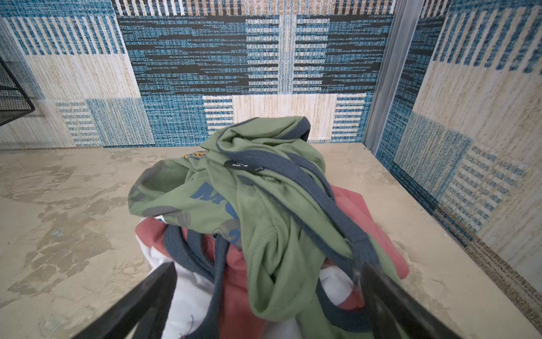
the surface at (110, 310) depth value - 6.5 cm
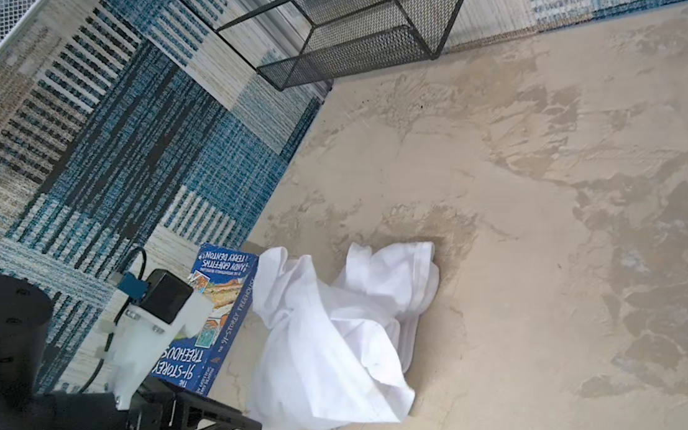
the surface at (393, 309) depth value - 38.1 cm
